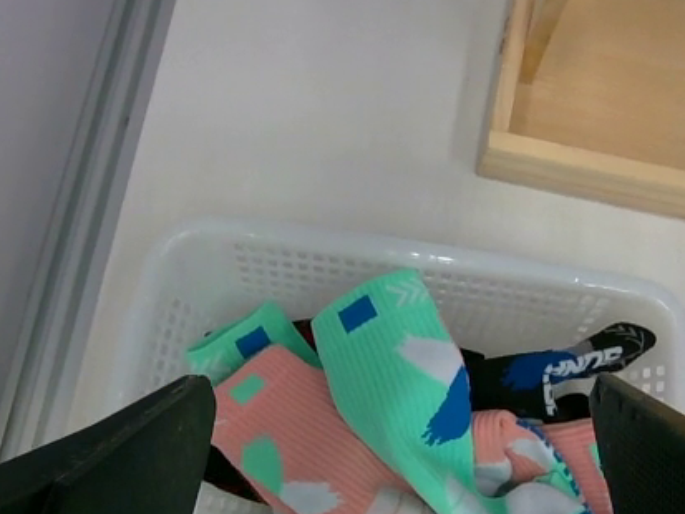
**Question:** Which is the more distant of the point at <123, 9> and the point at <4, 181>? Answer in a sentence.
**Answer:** In terms of distance to the camera, between the point at <123, 9> and the point at <4, 181> the larger belongs to the point at <123, 9>.

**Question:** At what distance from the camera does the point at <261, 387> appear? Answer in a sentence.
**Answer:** The camera sees the point at <261, 387> at a depth of 416 mm.

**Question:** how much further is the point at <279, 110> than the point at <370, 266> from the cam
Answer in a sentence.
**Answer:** The difference in camera distance, the point at <279, 110> minus the point at <370, 266>, is 145 mm.

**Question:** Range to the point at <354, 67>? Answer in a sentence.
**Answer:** The z-distance from the camera to the point at <354, 67> is 575 mm.

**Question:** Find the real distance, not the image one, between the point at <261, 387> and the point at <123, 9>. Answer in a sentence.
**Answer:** The distance from the point at <261, 387> to the point at <123, 9> is 397 mm.

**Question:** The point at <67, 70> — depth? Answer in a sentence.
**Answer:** The distance from the camera to the point at <67, 70> is 570 mm.

